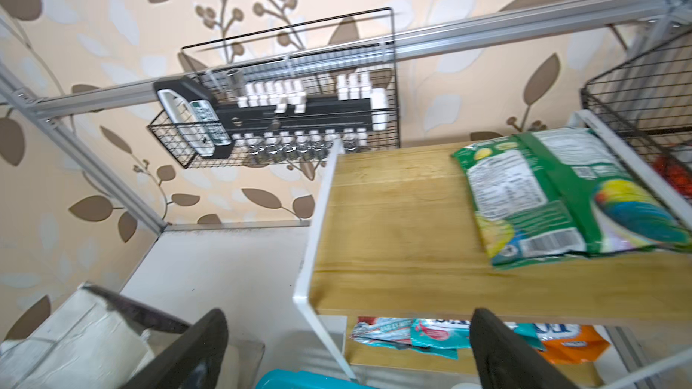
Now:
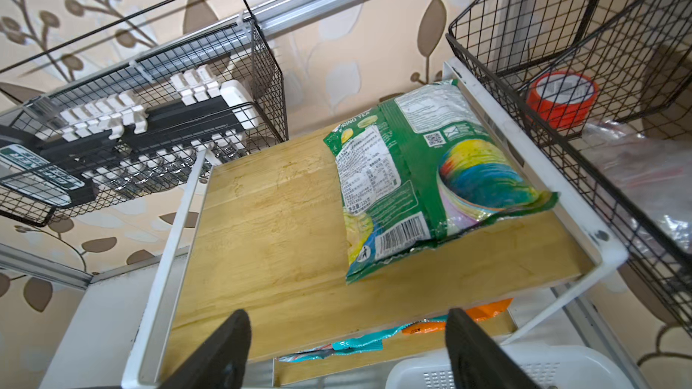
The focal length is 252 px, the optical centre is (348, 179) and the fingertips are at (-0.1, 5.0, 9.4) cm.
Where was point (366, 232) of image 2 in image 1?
[507, 235]
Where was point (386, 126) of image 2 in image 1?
[529, 152]
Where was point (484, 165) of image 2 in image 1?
[639, 203]
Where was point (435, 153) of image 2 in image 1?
[586, 183]
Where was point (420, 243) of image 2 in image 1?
[574, 252]
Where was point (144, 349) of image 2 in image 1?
[309, 275]
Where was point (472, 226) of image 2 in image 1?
[627, 250]
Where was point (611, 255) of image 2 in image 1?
out of view
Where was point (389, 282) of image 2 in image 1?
[524, 283]
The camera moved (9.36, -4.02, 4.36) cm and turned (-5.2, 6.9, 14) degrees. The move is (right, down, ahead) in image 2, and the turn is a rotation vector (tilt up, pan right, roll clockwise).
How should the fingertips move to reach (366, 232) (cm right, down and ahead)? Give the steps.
In image 1: (507, 235)
Lens distortion: small
Corrected for the turn = (507, 235) rotated by (5.2, -6.9, -14) degrees = (472, 175)
Parallax in x = 472 - 366 = 106 px
Pixels from centre = 472 - 348 = 124 px
Depth = (focal length * move right - pixels from centre * move ahead) / parallax = (252 * 9.36 - 124 * 4.36) / 106 = (2358.72 - 540.64) / 106 = 1818.08 / 106 = 17.2 cm
Right of the camera: about 1.2 cm
Down from the camera: about 3.4 cm
Offset = (right, down, depth) - fingertips = (1.2, 3.4, 17.2) - (-0.1, 5.0, 9.4) = (1.3, -1.6, 7.8) cm
Is that point where the fingertips would close? no
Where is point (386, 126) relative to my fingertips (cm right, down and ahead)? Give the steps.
In image 1: (529, 152)
Lens distortion: small
Corrected for the turn = (529, 152) rotated by (5.2, -6.9, -14) degrees = (476, 94)
Parallax in x = 476 - 386 = 90 px
Pixels from centre = 476 - 348 = 128 px
Depth = (focal length * move right - pixels from centre * move ahead) / parallax = (252 * 9.36 - 128 * 4.36) / 90 = (2358.72 - 558.08) / 90 = 1800.64 / 90 = 20.0 cm
Right of the camera: about 3.0 cm
Down from the camera: about -4.0 cm
Offset = (right, down, depth) - fingertips = (3.0, -4.0, 20.0) - (-0.1, 5.0, 9.4) = (3.1, -9.0, 10.6) cm
Is that point where the fingertips would close? no
